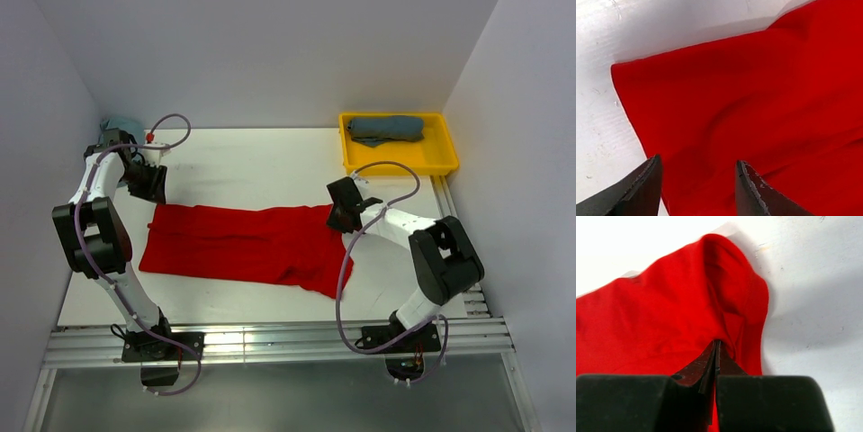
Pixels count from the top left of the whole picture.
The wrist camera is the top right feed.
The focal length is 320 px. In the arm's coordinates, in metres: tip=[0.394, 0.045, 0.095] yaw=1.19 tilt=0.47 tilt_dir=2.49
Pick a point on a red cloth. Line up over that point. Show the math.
Red cloth: pixel (840, 119)
Where the gripper would land: (688, 109)
Offset right in the picture ≈ 0.116 m
Offset up in the picture ≈ -0.014 m
Picture right, in the arm's axes = (cos(yaw), sin(yaw)) = (cos(1.19), sin(1.19)) = (0.372, 0.928)
Picture up, in the arm's axes = (-sin(yaw), cos(yaw)) = (-0.928, 0.372)
Move = offset right · picture right + offset up · picture up = 0.116 · (0.372, 0.928) + (-0.014) · (-0.928, 0.372) = (0.056, 0.102) m
New position = tip + move = (0.394, 0.045) + (0.056, 0.102) = (0.450, 0.147) m
Distance to move = √(0.056² + 0.102²) = 0.116 m
Lined up before moving (within 0.02 m)? 0.116 ≥ 0.02, so no
